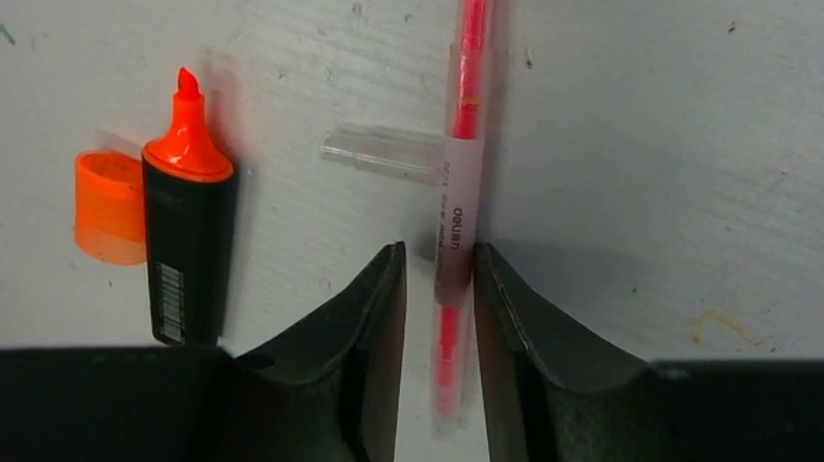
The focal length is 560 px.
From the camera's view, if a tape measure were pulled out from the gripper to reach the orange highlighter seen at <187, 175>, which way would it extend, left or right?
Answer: left
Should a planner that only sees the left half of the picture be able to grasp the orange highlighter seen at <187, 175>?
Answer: yes
